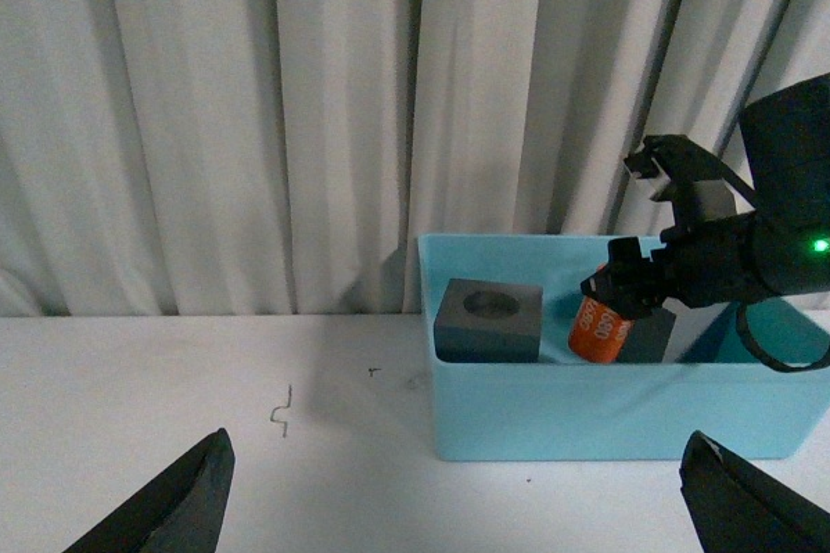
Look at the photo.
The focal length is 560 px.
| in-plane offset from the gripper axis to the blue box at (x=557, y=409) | right by 11.1 cm, down by 19.1 cm |
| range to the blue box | 40.7 cm |
